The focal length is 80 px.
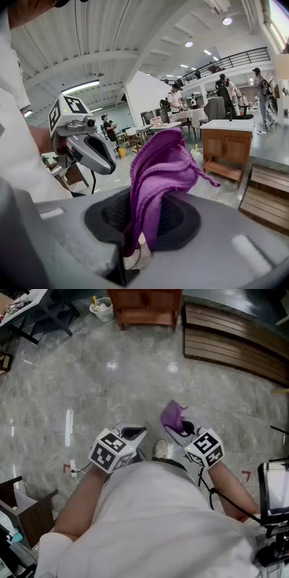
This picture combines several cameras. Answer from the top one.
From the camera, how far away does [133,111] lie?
352.5 centimetres

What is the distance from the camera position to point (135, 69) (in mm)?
2228

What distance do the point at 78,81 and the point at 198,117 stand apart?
3.830m

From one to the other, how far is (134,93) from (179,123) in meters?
2.702

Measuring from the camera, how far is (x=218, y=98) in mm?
1087

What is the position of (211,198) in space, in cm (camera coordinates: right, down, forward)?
(88.6, 71.2, 83.6)

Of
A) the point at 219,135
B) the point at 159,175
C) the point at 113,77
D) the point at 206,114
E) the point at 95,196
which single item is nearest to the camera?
the point at 95,196

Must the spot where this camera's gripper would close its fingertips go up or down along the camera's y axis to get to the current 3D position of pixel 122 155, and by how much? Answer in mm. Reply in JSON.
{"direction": "down", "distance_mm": 332}

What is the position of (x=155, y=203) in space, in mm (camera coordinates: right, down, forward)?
(12, 65, 82)

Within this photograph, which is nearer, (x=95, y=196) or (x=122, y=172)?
(x=95, y=196)

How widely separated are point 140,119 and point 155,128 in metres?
1.918

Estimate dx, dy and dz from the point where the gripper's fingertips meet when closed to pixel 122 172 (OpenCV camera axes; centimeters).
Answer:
(-54.7, 66.3, 197.6)

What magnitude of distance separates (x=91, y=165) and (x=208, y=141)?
1274 millimetres

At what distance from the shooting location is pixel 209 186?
102.0 centimetres

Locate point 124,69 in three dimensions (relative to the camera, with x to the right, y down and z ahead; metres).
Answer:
(-0.702, -2.696, 2.437)

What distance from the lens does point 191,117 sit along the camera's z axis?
1750mm

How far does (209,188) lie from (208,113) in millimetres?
1247

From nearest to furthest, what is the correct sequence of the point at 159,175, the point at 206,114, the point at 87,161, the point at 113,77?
the point at 159,175, the point at 87,161, the point at 206,114, the point at 113,77

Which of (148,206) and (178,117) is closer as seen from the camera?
(148,206)

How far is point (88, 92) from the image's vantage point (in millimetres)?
3056

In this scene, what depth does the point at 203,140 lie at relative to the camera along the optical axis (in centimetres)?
104.8

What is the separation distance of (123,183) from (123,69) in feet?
11.664

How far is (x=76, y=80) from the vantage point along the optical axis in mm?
1951

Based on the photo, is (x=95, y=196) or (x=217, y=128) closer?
(x=95, y=196)

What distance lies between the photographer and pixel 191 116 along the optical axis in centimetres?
174.8

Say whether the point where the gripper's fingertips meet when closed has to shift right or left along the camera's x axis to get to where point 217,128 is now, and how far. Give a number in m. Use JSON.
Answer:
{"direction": "right", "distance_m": 0.867}

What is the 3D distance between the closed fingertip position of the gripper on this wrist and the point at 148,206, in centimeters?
3.2
